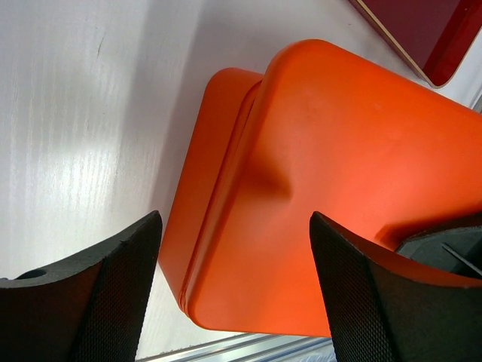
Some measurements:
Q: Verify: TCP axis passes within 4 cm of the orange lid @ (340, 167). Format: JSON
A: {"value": false}
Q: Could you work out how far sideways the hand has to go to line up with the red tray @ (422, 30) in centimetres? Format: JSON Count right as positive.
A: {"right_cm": 18.9}
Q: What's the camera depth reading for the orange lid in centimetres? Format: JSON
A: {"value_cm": 16.2}
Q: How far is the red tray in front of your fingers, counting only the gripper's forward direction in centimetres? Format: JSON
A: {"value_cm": 22.6}
